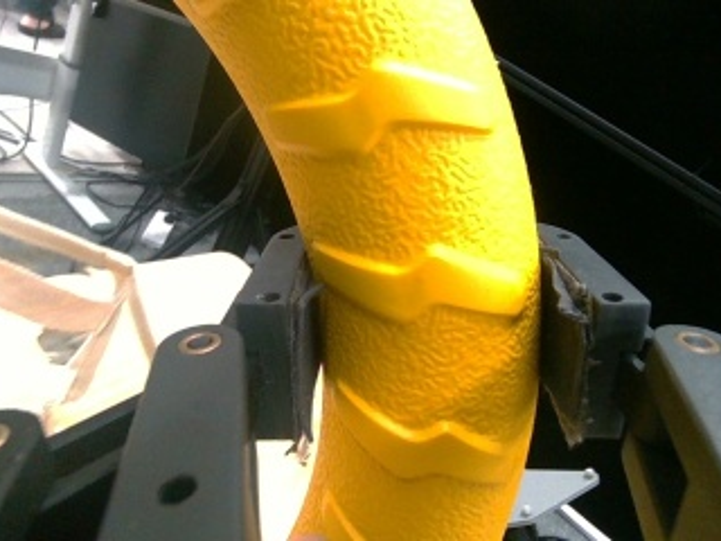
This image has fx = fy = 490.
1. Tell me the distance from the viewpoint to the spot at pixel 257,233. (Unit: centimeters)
169.3 centimeters
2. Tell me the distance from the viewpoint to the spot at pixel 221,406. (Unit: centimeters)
6.3 centimeters
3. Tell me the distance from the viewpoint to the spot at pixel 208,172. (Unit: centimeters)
182.9 centimeters
